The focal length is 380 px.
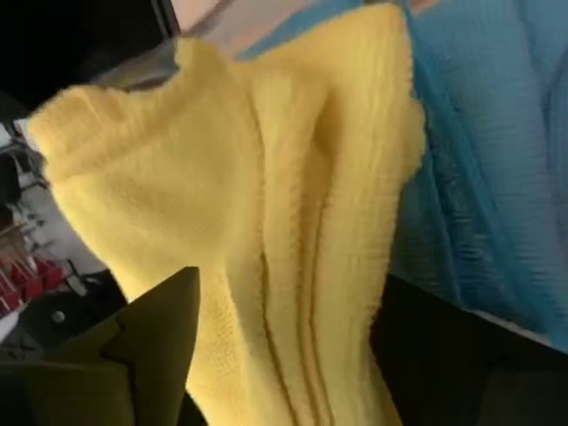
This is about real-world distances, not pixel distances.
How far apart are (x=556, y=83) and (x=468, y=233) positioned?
0.04m

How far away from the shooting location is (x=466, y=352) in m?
0.07

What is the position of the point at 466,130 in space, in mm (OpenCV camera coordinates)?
(46, -21, 102)

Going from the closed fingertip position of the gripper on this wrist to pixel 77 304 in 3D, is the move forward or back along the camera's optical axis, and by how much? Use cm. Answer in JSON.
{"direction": "forward", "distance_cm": 31.8}

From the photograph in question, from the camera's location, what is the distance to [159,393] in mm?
70

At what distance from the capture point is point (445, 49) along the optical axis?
10.2 centimetres

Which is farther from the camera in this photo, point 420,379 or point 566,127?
point 566,127

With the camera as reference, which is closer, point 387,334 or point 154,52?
point 387,334

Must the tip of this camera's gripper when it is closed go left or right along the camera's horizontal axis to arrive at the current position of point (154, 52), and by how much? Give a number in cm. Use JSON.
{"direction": "left", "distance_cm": 8.3}

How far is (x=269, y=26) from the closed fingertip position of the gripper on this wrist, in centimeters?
11.9

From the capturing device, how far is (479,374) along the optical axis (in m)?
0.06

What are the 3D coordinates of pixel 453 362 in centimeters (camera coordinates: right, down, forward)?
(2.9, 2.6, 6.9)

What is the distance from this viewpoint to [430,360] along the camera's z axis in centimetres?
7.6

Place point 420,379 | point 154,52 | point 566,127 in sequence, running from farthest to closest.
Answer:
point 154,52 → point 566,127 → point 420,379

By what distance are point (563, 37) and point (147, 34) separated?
21.7 centimetres

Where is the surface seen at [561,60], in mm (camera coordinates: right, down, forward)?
(64, -35, 95)

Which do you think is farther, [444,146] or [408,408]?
[444,146]

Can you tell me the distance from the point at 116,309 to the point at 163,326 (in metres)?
0.43

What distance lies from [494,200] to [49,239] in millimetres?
4876

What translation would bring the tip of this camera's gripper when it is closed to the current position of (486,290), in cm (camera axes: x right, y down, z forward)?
(5.6, 0.3, 0.3)

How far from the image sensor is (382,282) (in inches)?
3.59

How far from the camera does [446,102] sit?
102mm

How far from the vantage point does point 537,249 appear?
102 mm

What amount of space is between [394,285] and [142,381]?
0.06 m

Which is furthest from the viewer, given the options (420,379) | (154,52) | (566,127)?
(154,52)

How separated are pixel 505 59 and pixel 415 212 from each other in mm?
43

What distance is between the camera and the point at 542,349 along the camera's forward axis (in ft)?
0.22
